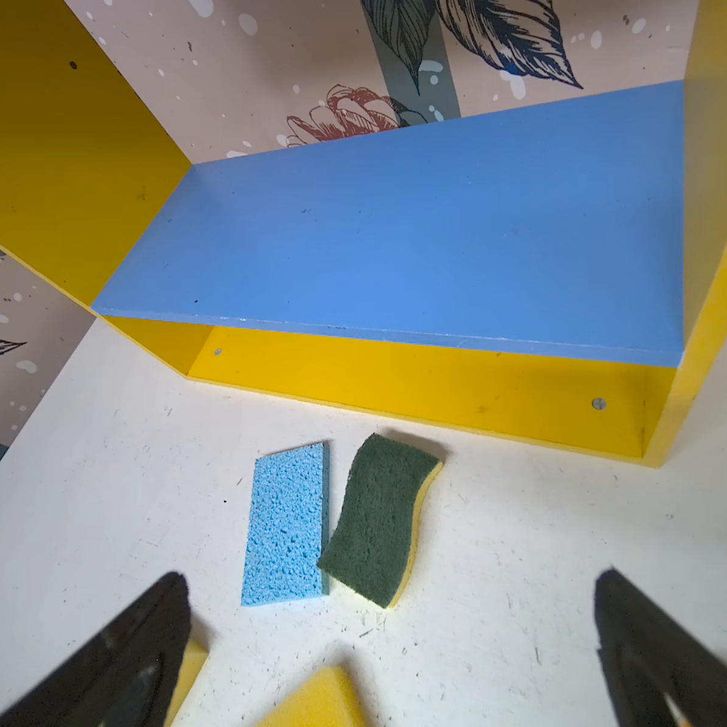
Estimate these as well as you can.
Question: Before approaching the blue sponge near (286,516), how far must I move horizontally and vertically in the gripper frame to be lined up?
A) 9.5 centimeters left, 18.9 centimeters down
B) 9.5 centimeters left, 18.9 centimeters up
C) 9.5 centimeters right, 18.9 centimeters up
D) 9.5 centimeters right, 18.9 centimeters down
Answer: A

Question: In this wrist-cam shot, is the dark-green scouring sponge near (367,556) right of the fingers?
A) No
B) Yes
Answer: A

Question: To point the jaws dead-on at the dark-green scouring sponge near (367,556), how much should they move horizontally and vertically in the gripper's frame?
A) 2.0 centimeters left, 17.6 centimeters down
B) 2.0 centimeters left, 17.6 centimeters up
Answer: A

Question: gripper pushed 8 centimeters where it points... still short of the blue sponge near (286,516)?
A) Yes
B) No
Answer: A

